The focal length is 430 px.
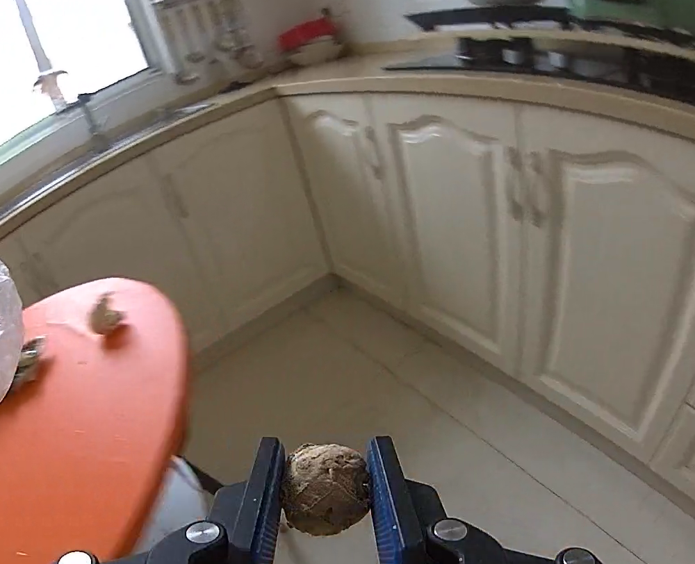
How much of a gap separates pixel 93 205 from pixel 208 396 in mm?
685

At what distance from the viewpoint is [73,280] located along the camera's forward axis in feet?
3.301

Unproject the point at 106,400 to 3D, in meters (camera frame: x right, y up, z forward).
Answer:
(-0.201, -0.094, 0.307)

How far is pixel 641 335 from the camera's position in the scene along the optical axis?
0.625 meters

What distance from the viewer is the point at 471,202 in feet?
2.782

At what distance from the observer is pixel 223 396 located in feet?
4.139

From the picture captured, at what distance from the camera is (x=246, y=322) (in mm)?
1405

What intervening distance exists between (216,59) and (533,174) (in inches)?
54.92

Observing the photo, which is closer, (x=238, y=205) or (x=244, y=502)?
(x=244, y=502)

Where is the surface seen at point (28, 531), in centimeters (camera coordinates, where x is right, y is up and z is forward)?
(-23.0, -17.3, 20.5)

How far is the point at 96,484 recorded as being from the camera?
0.769 feet

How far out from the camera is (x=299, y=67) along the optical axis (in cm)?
163.3

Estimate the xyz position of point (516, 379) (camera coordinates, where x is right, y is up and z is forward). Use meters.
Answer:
(0.425, -0.233, 0.996)

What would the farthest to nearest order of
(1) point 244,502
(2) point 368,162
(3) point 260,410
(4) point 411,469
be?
(3) point 260,410, (2) point 368,162, (4) point 411,469, (1) point 244,502

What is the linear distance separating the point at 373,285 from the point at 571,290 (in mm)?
717

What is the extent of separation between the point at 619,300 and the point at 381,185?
0.633 m

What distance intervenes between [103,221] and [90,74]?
85.2cm

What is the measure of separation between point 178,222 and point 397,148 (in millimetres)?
643

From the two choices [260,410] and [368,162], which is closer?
[368,162]

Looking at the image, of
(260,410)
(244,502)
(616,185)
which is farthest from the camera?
(260,410)

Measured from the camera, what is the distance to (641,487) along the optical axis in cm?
72.5

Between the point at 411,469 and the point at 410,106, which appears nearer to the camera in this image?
the point at 410,106

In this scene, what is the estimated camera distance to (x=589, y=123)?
0.539 m
